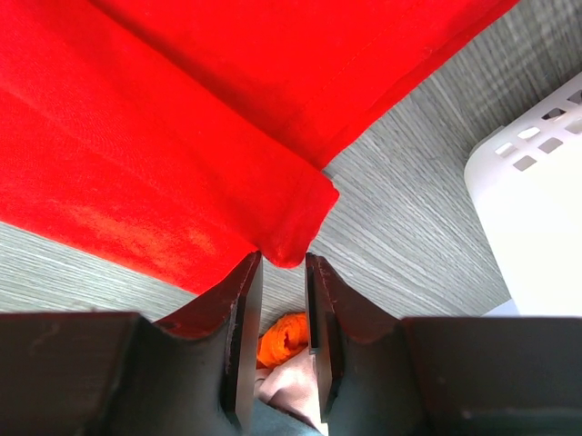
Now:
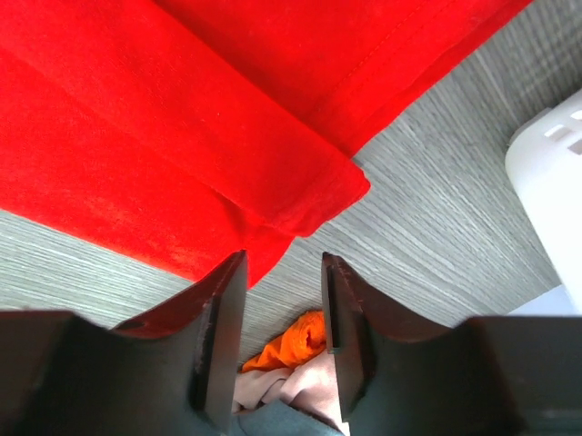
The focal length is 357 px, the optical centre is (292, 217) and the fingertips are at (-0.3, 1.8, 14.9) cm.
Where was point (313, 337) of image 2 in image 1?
[290, 338]
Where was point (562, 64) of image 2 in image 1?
[511, 87]
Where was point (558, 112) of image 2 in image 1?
[509, 130]
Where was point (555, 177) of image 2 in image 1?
[502, 191]
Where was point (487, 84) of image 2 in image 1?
[444, 104]
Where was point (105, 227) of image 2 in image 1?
[89, 235]
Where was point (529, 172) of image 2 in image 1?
[482, 185]
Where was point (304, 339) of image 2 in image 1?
[282, 340]
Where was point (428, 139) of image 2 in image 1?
[393, 153]
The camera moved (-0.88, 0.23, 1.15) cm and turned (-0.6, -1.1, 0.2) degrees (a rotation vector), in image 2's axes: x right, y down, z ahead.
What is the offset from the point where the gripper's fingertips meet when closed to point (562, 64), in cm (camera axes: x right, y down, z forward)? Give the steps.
Same point in image 1: (511, 87)
Lens distortion: small
Without the rotation = (511, 87) rotated by (0.6, 1.1, -0.2) degrees = (521, 80)
Shift in x = 521 - 562 = -41 px
Pixels from centre = 521 - 292 = 229 px
Depth = (focal length × move right - pixels from centre × move ahead) / shift = (357 × (-0.88) - 229 × 1.15) / (-41) = (-314.16 - 263.35) / (-41) = -577.51 / (-41) = 14.1 cm
Right of the camera ≈ 10.8 cm
Down from the camera ≈ -6.2 cm
Offset = (right, down, depth) - fingertips = (10.8, -6.2, 14.1) - (-0.3, 1.8, 14.9) = (11.1, -8.0, -0.8) cm
Between the fingers? no
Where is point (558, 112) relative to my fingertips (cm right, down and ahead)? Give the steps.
Same point in image 1: (509, 130)
Lens distortion: small
Without the rotation = (509, 130) rotated by (0.6, 1.1, -0.2) degrees = (519, 124)
Shift in x = 519 - 558 = -39 px
Pixels from centre = 519 - 292 = 227 px
Depth = (focal length × move right - pixels from centre × move ahead) / shift = (357 × (-0.88) - 227 × 1.15) / (-39) = (-314.16 - 261.05) / (-39) = -575.21 / (-39) = 14.7 cm
Right of the camera ≈ 11.1 cm
Down from the camera ≈ -4.4 cm
Offset = (right, down, depth) - fingertips = (11.1, -4.4, 14.7) - (-0.3, 1.8, 14.9) = (11.4, -6.2, -0.2) cm
Between the fingers? no
